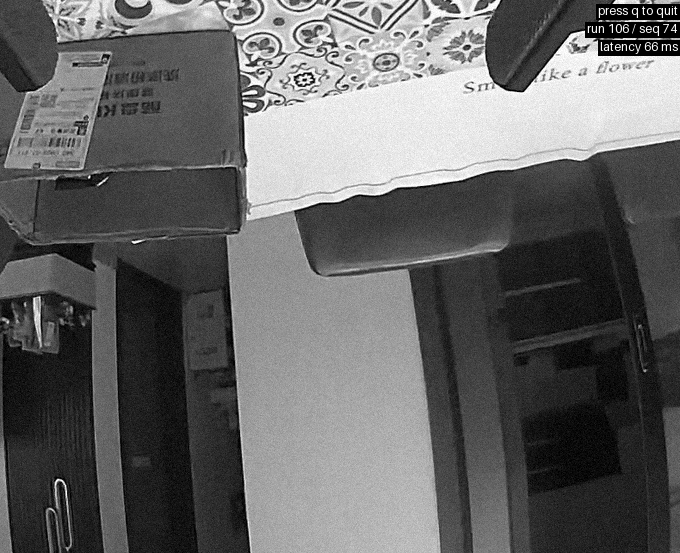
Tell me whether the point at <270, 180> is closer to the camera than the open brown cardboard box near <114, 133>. nope
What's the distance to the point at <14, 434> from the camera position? around 2.487 m
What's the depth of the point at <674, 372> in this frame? around 1.538 m
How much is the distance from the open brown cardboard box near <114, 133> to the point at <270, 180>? around 0.377 m
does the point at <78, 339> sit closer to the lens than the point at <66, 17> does nope
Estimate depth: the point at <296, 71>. around 0.518 m
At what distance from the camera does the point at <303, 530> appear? around 1.485 m
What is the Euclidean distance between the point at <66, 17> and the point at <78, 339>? around 2.555 m
